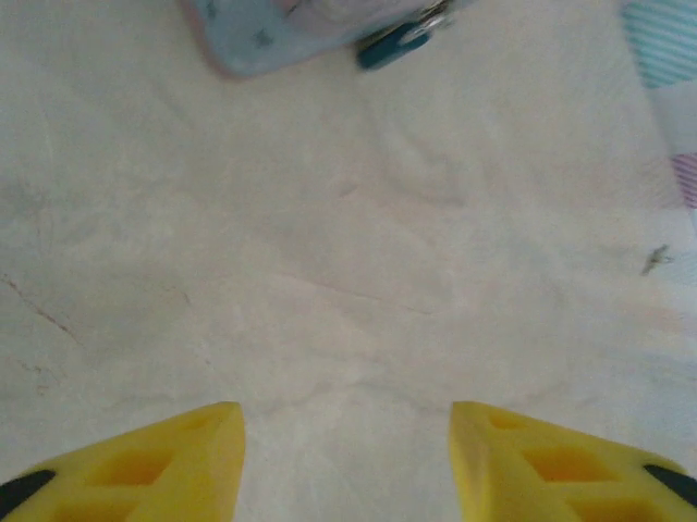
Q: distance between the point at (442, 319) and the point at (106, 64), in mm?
Best guess: 203 millimeters.
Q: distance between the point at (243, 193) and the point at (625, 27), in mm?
Best guess: 364 millimeters.
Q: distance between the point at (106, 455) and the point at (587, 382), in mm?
Best guess: 399 millimeters.
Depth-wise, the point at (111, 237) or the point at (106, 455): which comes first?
The point at (106, 455).
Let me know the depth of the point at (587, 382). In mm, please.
Somewhere near 369 millimeters.
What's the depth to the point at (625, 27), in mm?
Around 348 millimeters.
